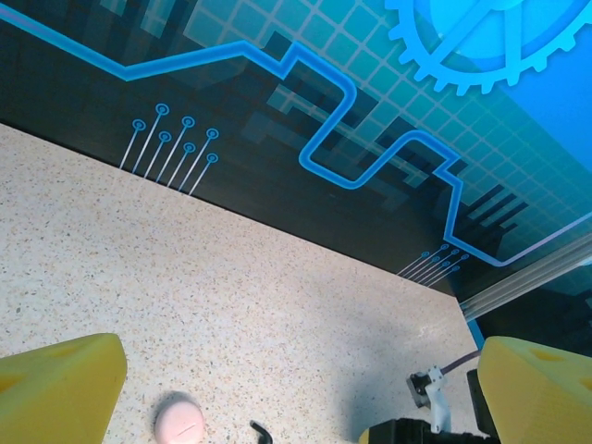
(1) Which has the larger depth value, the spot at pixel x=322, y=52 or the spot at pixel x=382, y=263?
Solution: Probably the spot at pixel x=382, y=263.
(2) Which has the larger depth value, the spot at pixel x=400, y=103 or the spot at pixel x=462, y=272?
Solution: Probably the spot at pixel x=462, y=272.
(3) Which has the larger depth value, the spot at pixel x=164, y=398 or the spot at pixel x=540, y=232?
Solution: Probably the spot at pixel x=540, y=232.
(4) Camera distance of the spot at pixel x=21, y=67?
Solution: I'd say 43 cm.
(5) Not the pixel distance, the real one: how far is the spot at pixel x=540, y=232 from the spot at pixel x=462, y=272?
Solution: ~18 cm
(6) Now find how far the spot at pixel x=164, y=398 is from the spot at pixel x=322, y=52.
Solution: Approximately 44 cm.
